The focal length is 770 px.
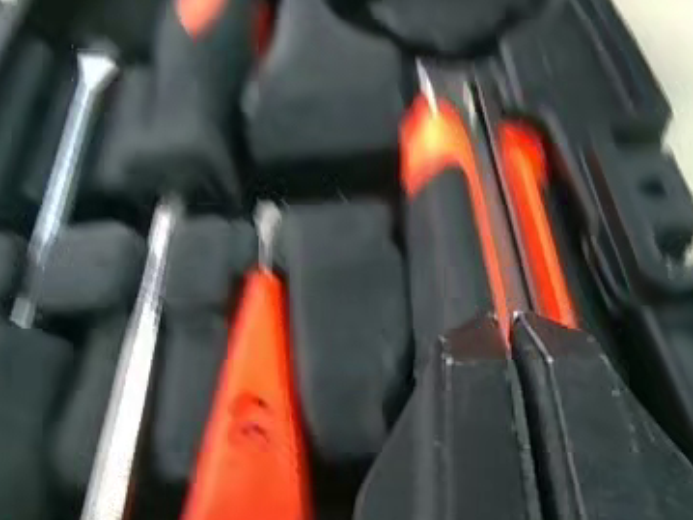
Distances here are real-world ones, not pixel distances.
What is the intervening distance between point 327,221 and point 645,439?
0.090 metres

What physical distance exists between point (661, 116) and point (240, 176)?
85 millimetres

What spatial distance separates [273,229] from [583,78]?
72mm

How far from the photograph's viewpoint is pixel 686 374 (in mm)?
109

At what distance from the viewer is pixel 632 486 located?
5.9 centimetres

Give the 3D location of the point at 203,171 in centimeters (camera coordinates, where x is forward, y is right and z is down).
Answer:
(16.1, -2.9, -1.8)

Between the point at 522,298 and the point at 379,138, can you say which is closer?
the point at 522,298

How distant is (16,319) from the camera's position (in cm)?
14.1

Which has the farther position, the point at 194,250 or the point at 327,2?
the point at 327,2

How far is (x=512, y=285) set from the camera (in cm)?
11.7

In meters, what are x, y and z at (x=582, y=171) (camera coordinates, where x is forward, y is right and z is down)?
(0.140, 0.044, -0.017)

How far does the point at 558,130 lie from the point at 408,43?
5.2 cm

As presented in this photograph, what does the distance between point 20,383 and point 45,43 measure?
0.105 m

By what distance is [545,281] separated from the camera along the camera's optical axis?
0.119 meters

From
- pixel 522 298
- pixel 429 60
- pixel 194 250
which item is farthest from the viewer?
pixel 429 60

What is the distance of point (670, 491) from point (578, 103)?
110 mm

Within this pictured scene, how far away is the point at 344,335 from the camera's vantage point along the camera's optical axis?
0.128 meters

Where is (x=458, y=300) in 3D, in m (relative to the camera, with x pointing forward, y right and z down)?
(0.113, 0.016, 0.006)

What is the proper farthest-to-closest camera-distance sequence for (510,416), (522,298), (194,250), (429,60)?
(429,60)
(194,250)
(522,298)
(510,416)

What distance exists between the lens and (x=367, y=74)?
0.175 m

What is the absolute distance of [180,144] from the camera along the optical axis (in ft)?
0.531

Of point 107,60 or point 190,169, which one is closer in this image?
point 190,169

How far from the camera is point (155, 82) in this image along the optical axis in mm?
178
